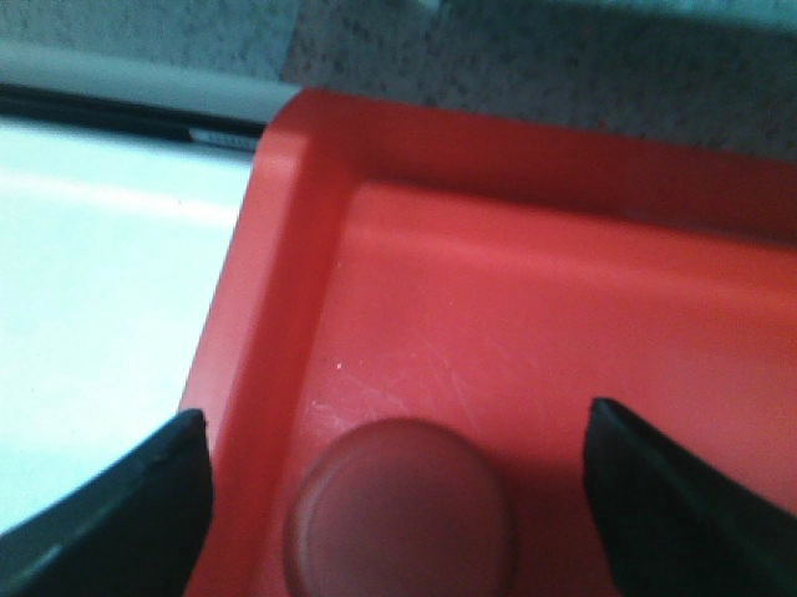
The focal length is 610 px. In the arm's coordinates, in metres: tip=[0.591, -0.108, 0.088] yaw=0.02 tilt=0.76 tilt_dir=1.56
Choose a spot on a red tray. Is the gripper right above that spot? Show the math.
Red tray: at (477, 274)
Spot straight below the gripper: (406, 481)
Error right in the picture ~ 0.023 m
Error up in the picture ~ 0.062 m
Picture right, in the arm's axes = (cos(yaw), sin(yaw)) = (cos(0.02), sin(0.02)) = (1.000, 0.020)
Picture up, in the arm's axes = (-sin(yaw), cos(yaw)) = (-0.020, 1.000)
Move = error right * picture right + error up * picture up = 0.023 * (1.000, 0.020) + 0.062 * (-0.020, 1.000) = (0.022, 0.062) m
Goal = tip + move = (0.591, -0.108) + (0.022, 0.062) = (0.613, -0.046) m
Length of the move = sqrt(0.022**2 + 0.062**2) = 0.066 m
Lined up (within 0.02 m)? 0.066 >= 0.02, so no
